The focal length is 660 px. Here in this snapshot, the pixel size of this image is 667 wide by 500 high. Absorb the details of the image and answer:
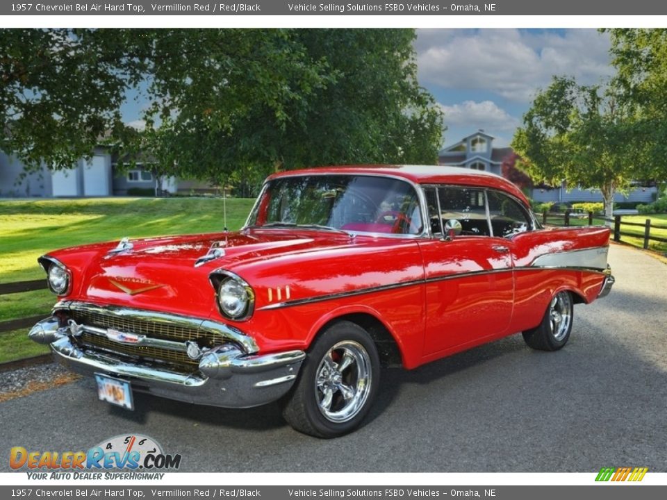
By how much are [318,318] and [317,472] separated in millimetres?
885

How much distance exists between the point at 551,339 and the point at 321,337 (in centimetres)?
328

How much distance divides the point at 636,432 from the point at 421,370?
6.34ft

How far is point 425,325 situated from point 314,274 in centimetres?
114

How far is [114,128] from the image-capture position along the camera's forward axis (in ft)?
29.4

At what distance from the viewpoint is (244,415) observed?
465cm

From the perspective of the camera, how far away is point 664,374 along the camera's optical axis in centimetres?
575

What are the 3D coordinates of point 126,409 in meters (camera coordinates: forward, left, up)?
(4.59, 1.43, -1.10)

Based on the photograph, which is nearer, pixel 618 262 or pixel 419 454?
pixel 419 454

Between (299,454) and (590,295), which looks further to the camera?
(590,295)

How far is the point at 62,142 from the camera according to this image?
8.39 meters

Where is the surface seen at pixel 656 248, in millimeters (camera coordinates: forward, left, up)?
(19609, -9521, 51)

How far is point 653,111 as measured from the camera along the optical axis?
1998 cm

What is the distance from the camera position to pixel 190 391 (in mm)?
3811

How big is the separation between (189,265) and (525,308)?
3265mm

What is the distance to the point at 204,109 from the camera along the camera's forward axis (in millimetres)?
9438

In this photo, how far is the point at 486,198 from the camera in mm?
5930

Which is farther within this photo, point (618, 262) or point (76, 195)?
point (76, 195)

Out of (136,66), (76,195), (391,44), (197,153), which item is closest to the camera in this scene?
(136,66)

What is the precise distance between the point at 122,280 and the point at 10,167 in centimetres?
891

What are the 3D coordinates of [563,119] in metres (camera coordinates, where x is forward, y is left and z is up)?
(38.62, -13.38, 7.57)

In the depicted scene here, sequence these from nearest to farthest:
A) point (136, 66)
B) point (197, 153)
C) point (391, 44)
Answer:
point (136, 66) → point (197, 153) → point (391, 44)

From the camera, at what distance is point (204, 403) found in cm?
383
